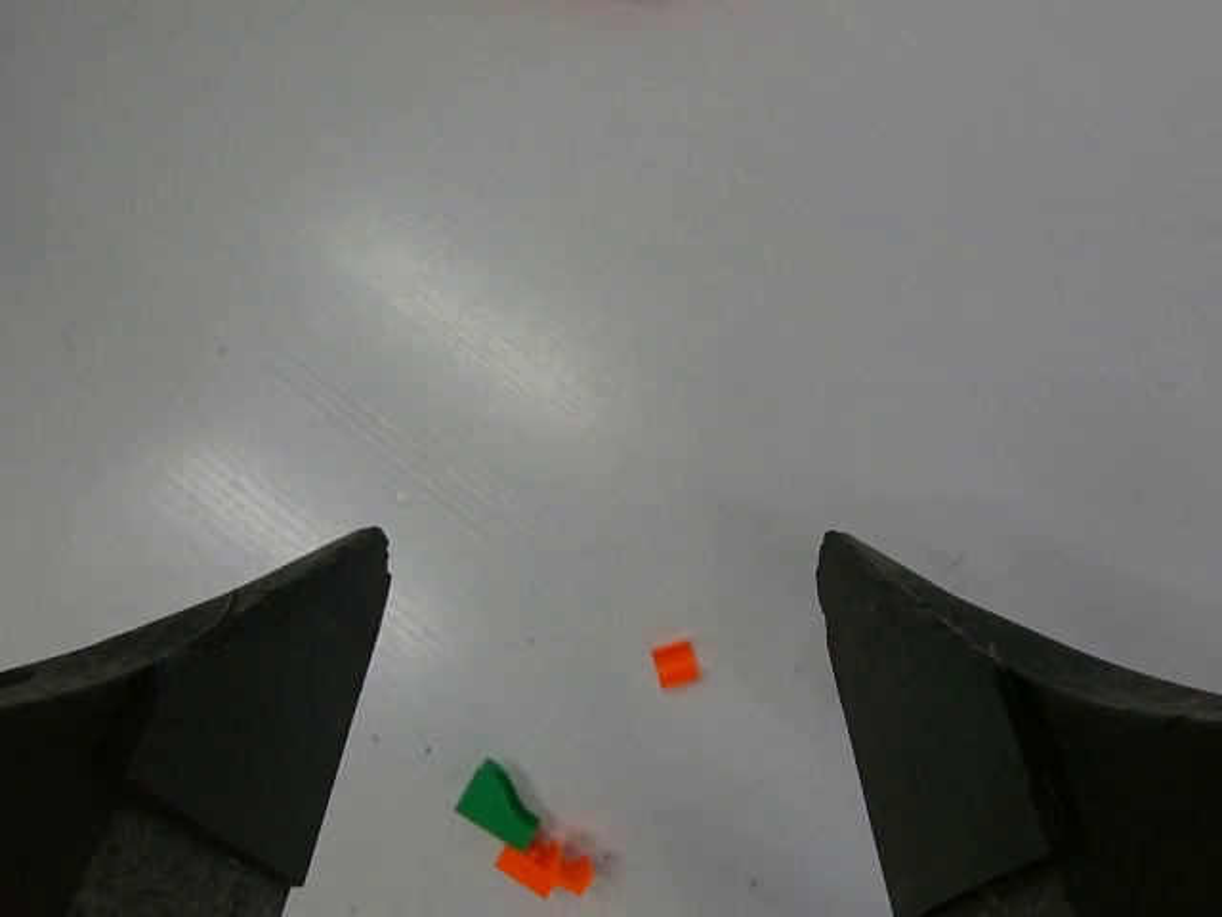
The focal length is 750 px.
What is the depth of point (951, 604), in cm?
10.3
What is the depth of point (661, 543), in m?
0.312
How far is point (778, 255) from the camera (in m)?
0.325
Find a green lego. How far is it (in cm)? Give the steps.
Position in the image: (489, 803)
Edge pixels: (470, 783), (537, 828)
Span in the image = √((537 − 470)² + (828 − 783)²) = 81 px
True span ≈ 3.1 cm
Depth = focal length × true span / span in the image = 750 × 3.1 / 81 = 28.7 cm
